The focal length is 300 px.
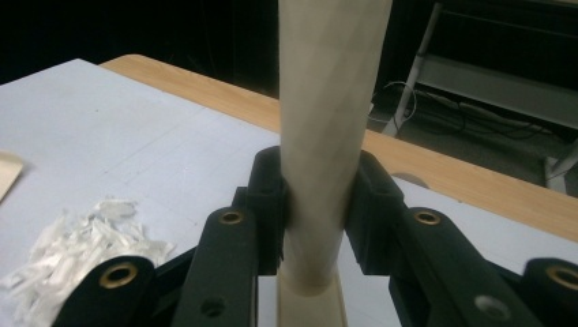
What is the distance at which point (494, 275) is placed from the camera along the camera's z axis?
0.054 meters

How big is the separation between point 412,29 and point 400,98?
1.169ft

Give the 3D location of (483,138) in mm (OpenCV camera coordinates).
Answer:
(1063, -136, 1606)

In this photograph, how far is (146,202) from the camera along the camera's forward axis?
270 mm

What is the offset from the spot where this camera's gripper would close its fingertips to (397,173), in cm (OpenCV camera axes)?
(11.6, 0.5, 22.7)

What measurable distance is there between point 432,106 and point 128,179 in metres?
1.873

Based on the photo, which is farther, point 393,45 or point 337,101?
point 393,45

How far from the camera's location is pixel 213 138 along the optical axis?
347 millimetres

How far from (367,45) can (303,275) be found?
0.087m

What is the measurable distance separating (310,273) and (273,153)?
0.158 feet

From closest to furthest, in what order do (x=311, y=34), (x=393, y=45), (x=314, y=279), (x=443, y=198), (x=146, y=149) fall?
(x=311, y=34), (x=314, y=279), (x=443, y=198), (x=146, y=149), (x=393, y=45)

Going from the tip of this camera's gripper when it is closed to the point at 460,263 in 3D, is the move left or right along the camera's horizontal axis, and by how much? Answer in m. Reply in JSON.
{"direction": "right", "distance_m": 0.024}

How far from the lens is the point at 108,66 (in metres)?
0.513

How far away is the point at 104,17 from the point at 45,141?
1043mm

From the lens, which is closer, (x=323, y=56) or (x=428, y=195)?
(x=323, y=56)

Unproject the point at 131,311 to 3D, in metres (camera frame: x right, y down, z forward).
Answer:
(-0.026, 0.025, 0.049)

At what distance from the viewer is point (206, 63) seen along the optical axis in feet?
4.810

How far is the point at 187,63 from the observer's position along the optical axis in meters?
1.449

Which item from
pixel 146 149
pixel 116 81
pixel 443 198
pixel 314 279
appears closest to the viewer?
pixel 314 279

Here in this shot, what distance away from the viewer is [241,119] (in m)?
0.412

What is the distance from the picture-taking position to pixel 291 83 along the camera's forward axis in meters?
0.069

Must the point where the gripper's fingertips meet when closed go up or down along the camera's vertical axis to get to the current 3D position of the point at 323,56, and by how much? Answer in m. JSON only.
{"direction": "up", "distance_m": 0.029}

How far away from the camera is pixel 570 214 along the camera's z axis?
0.308 m

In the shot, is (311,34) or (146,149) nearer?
(311,34)

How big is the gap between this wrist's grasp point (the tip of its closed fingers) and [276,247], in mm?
38

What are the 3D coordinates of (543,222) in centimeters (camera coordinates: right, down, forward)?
(25.7, 6.0, 29.7)
